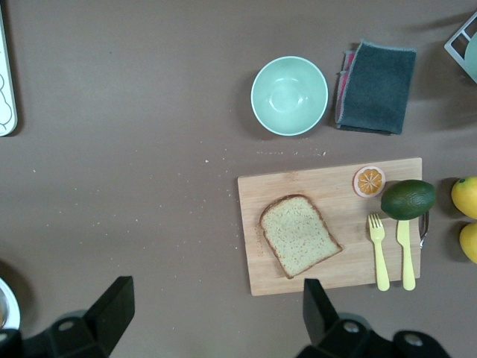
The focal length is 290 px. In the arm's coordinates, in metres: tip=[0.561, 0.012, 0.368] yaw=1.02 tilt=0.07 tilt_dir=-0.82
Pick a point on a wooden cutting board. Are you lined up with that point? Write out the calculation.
Wooden cutting board: pixel (345, 210)
Where the gripper would land: (235, 176)
Offset right in the image ≈ 0.198 m
Offset up in the image ≈ -0.063 m
Image right, in the arm's axes = (cos(yaw), sin(yaw)) = (cos(1.02), sin(1.02)) = (0.523, 0.852)
Image up, in the arm's axes = (-sin(yaw), cos(yaw)) = (-0.852, 0.523)
Move = offset right × image right + offset up × image up = 0.198 × (0.523, 0.852) + (-0.063) × (-0.852, 0.523) = (0.157, 0.136) m
New position = tip + move = (0.561, 0.012) + (0.157, 0.136) = (0.718, 0.148) m
Length of the move = √(0.157² + 0.136²) = 0.208 m
Lined up (within 0.02 m)? 0.208 ≥ 0.02, so no
